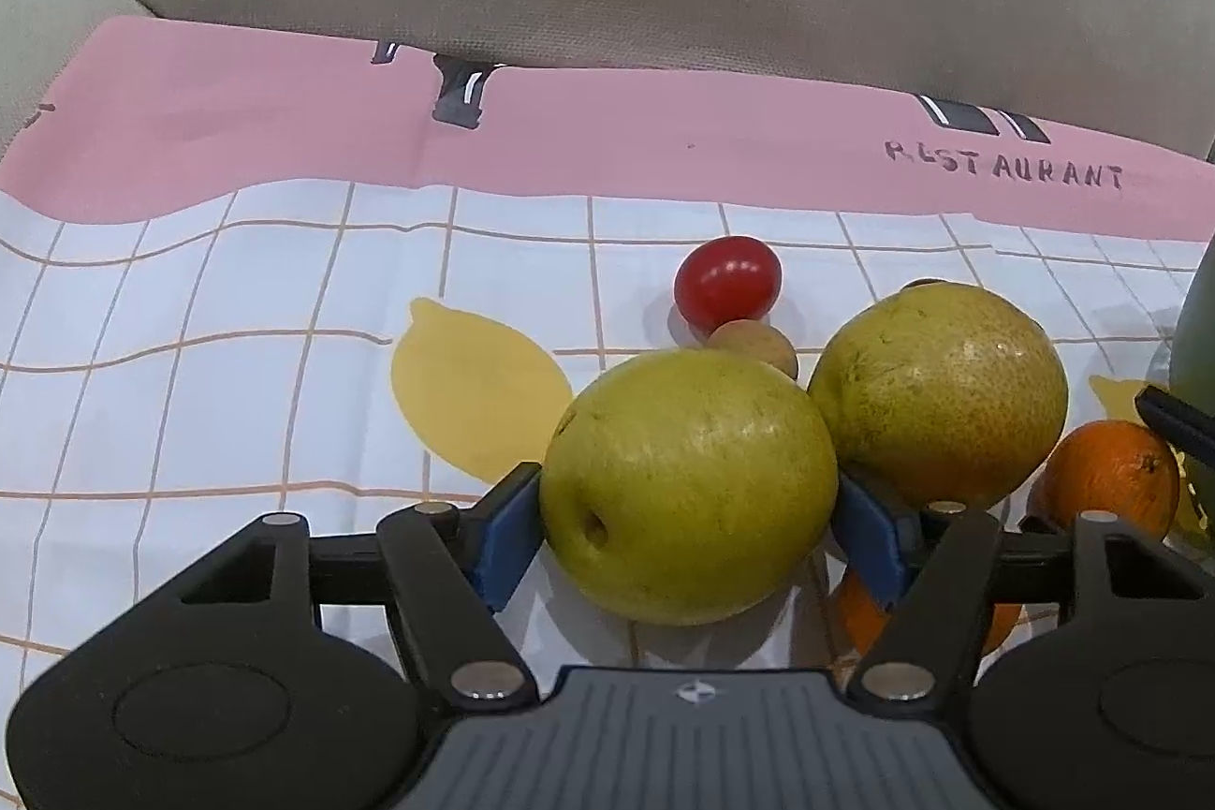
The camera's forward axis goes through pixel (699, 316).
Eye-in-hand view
Where is the pear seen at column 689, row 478 located with respect to the camera? Answer as x, y, z in centimeters, with axes x right, y down, z forward.
Answer:
(-0.1, 2.8, 11.2)
